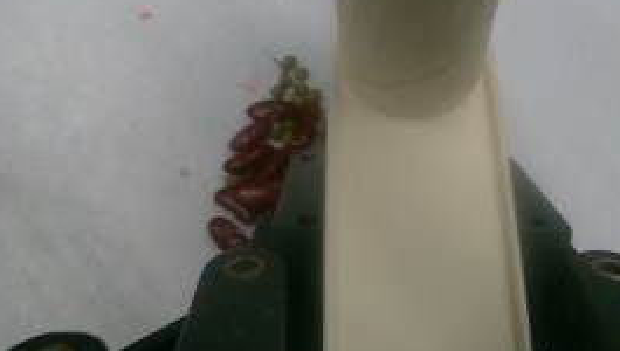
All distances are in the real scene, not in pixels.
the spot at x=389, y=200 ↔ the spot at x=62, y=186 distance ... 11 centimeters
distance between the spot at x=216, y=31 and the spot at x=597, y=265 ... 14 centimeters
lens-to-spot at x=62, y=186 distance ... 15 centimeters
the spot at x=193, y=139 range from camera ... 16 centimeters
depth to the spot at x=546, y=284 ... 7 centimeters
less depth (the spot at x=389, y=200 vs the spot at x=19, y=62) ... the spot at x=389, y=200
estimated depth of the spot at x=597, y=265 ... 7 centimeters
distance camera to the spot at x=216, y=31 ... 18 centimeters
